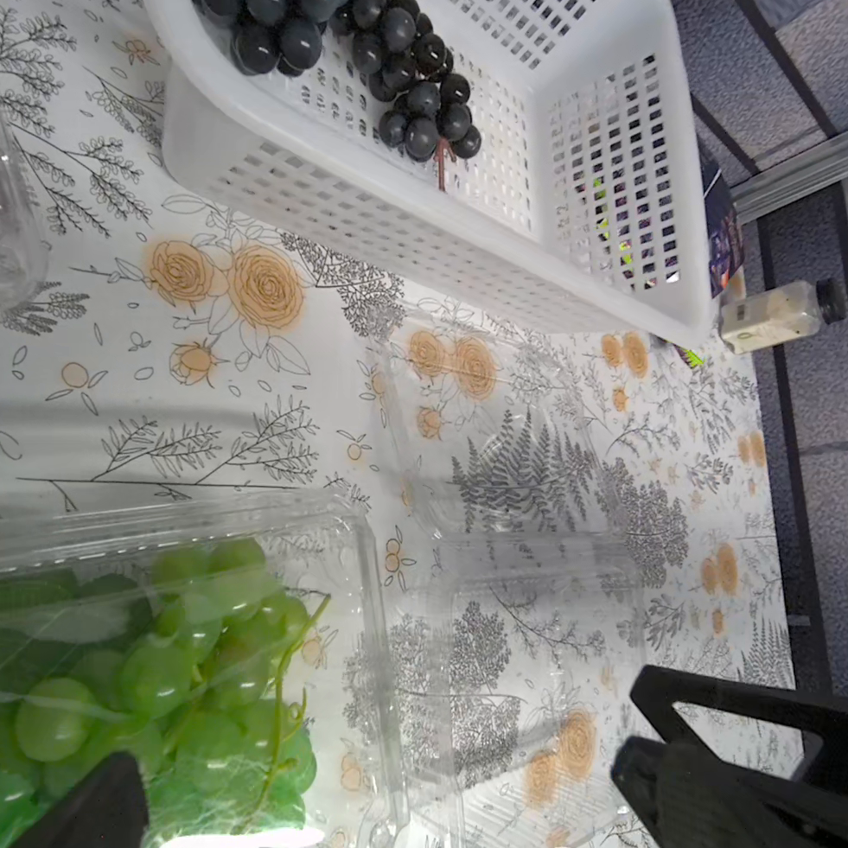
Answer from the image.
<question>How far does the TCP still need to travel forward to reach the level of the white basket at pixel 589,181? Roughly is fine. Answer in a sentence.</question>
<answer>The approach depth from the fingertips to the white basket at pixel 589,181 is about 39 cm.</answer>
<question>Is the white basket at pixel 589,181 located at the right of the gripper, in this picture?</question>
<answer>yes</answer>
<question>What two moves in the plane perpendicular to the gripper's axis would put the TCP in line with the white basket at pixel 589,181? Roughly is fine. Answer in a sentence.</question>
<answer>Aligning the claw with the white basket at pixel 589,181 in the gripper's own frame takes 14 cm right and 6 cm up.</answer>
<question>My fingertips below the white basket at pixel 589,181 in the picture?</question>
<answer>Yes.</answer>
